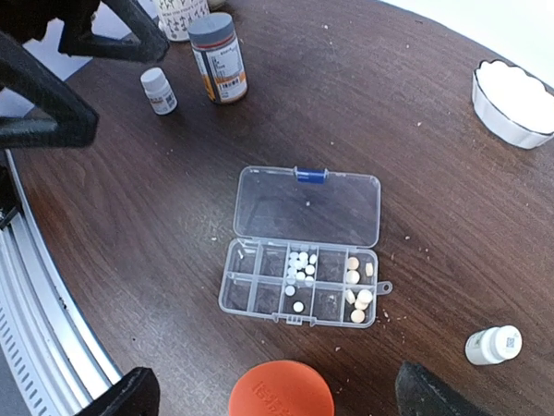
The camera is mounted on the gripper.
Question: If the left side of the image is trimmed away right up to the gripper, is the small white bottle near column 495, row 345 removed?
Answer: no

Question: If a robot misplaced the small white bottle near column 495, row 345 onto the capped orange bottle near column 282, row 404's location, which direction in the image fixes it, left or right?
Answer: right

